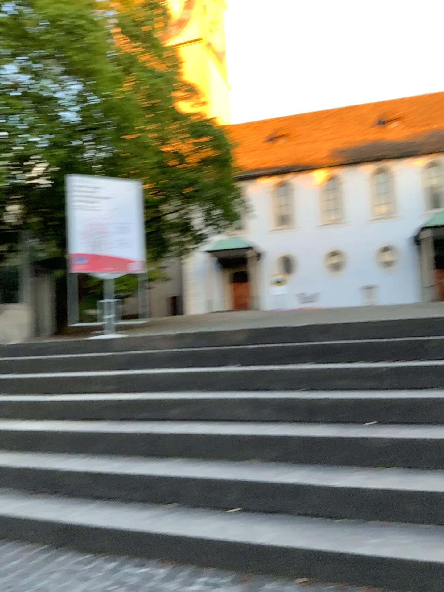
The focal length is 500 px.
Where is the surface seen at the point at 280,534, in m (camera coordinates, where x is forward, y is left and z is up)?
(2.07, -0.25, -1.02)

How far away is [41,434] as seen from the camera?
3357 millimetres

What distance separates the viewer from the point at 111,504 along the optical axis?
101 inches

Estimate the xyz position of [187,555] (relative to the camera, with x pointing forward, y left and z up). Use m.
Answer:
(2.17, 0.15, -1.16)

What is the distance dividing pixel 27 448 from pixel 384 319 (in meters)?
2.77

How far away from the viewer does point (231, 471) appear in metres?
2.58

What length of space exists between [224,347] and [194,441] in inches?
44.7

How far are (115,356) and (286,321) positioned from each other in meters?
1.55

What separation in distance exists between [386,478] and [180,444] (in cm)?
120

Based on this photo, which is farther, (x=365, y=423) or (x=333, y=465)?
(x=365, y=423)

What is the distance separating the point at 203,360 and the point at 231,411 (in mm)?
684

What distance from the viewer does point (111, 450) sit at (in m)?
3.03

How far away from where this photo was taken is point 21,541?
247 cm

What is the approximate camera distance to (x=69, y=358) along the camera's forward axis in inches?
180

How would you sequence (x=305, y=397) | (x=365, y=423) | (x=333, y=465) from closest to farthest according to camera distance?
1. (x=333, y=465)
2. (x=365, y=423)
3. (x=305, y=397)

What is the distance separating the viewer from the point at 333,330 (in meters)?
3.85

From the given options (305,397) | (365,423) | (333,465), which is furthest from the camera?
(305,397)

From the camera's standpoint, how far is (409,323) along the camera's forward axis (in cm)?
381

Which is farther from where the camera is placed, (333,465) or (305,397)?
(305,397)

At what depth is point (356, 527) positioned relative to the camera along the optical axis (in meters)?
2.08

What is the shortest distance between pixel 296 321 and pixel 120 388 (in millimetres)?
1545

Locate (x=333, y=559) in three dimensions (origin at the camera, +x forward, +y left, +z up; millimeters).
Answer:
(1942, -439, -1058)
